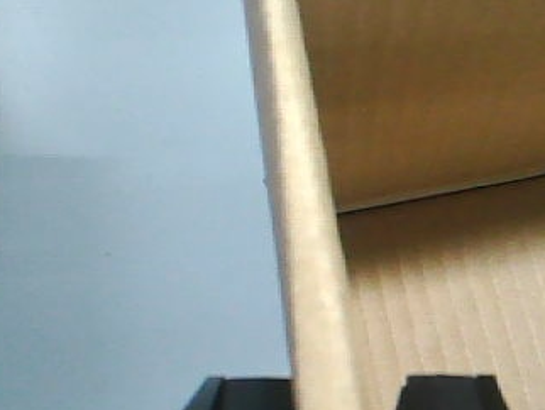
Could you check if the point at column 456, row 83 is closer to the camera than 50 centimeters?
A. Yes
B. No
A
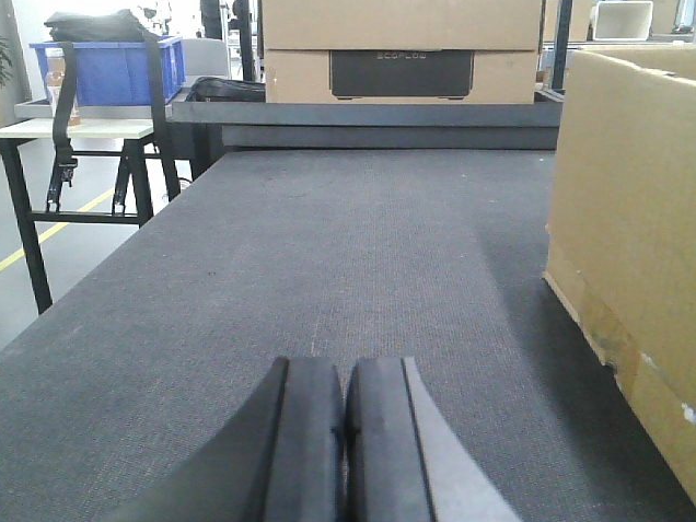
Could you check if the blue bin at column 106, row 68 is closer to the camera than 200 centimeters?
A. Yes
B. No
A
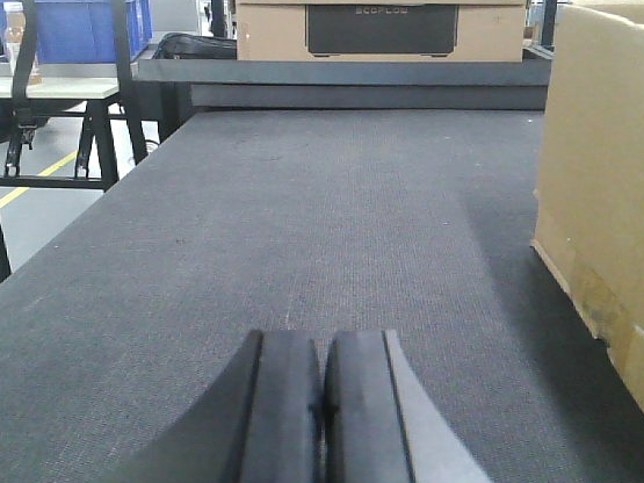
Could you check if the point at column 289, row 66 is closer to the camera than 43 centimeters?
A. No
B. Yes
A
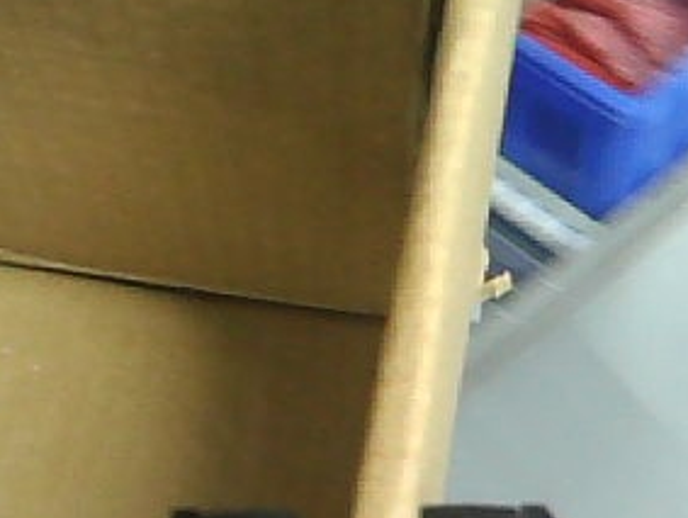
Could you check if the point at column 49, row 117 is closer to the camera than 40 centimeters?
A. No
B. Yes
B
